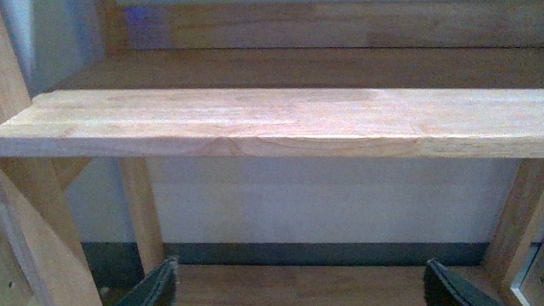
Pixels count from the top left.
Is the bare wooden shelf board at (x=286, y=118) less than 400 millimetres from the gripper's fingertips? Yes
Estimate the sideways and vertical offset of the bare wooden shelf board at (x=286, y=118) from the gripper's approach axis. 7 millimetres right, 32 millimetres down
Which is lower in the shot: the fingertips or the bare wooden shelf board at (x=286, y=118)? The fingertips
